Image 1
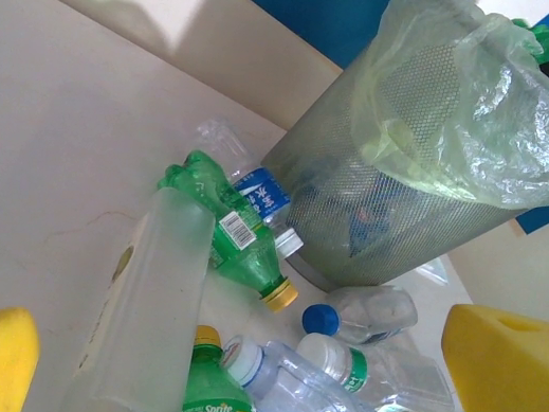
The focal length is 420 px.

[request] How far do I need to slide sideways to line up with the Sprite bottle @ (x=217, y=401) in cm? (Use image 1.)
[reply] 1.1 cm to the left
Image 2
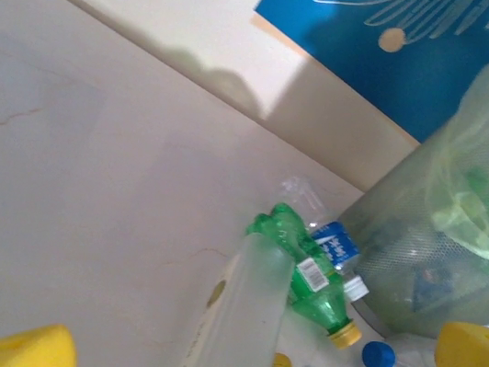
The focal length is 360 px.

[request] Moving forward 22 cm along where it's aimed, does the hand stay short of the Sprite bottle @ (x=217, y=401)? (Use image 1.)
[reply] nope
